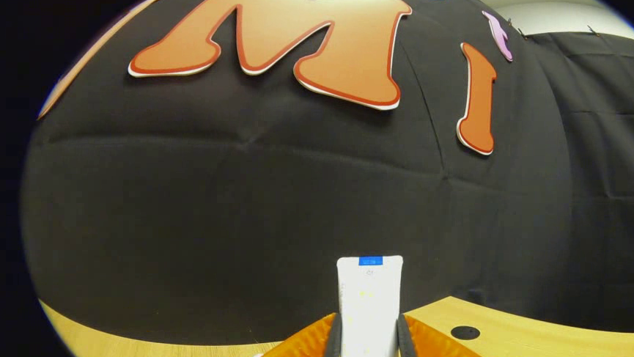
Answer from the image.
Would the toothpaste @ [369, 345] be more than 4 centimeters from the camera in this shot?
Yes

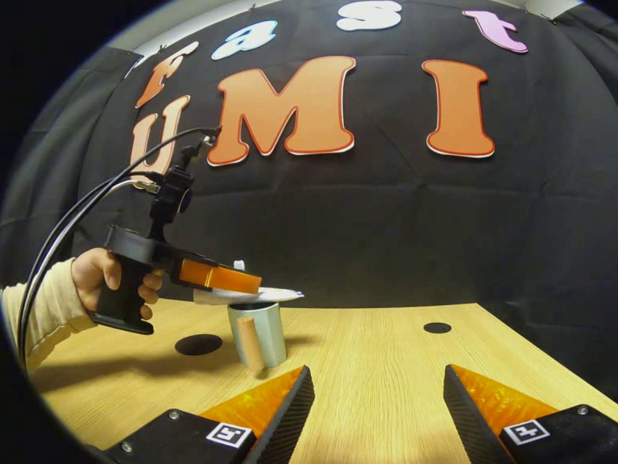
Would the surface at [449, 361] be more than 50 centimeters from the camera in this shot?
No

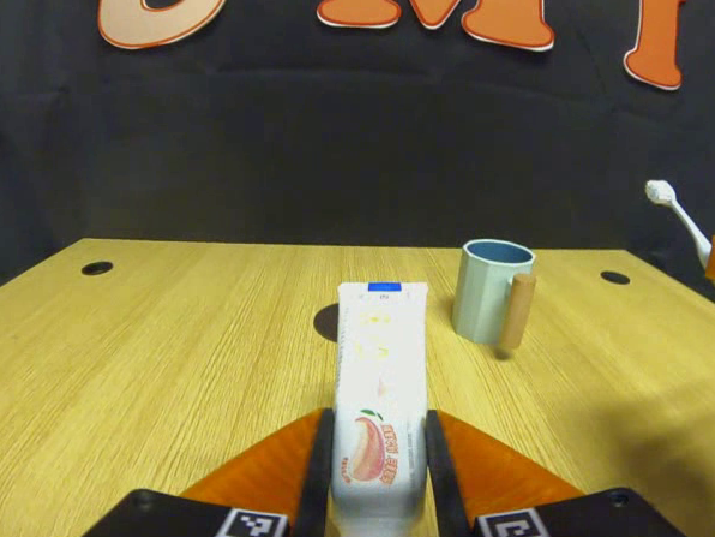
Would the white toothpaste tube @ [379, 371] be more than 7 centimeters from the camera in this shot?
Yes

